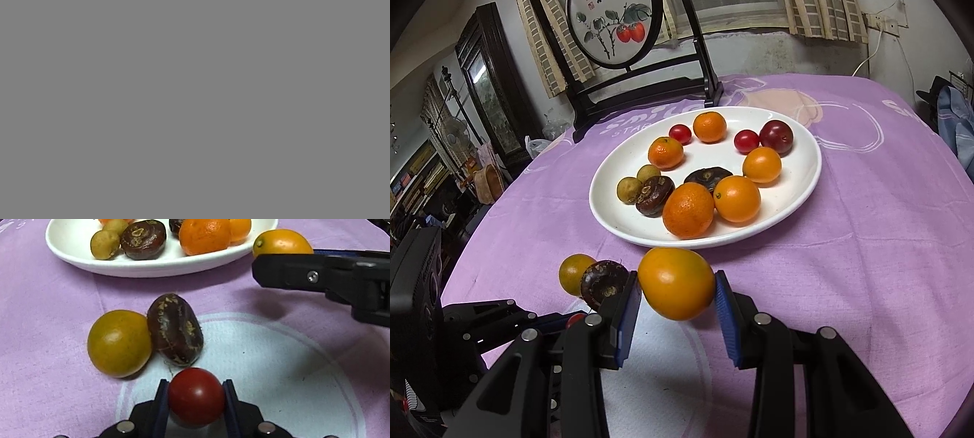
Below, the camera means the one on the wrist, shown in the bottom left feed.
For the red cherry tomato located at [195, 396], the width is 3 cm.
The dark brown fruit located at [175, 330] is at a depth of 12 cm.
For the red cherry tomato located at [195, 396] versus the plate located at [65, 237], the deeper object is the plate.
